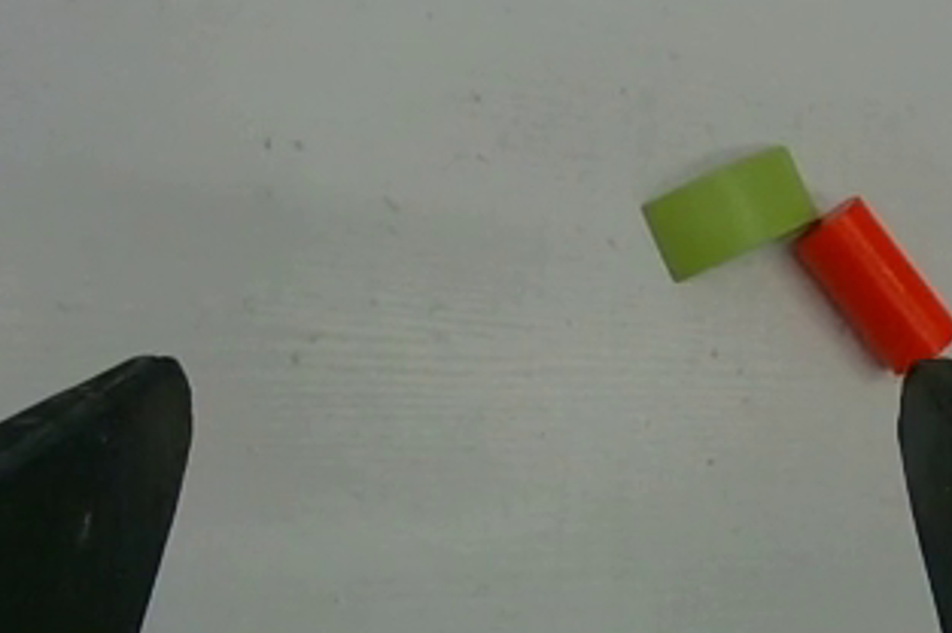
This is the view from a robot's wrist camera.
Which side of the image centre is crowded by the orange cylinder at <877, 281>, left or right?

right

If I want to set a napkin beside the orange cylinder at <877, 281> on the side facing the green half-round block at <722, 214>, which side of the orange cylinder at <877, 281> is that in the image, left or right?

left

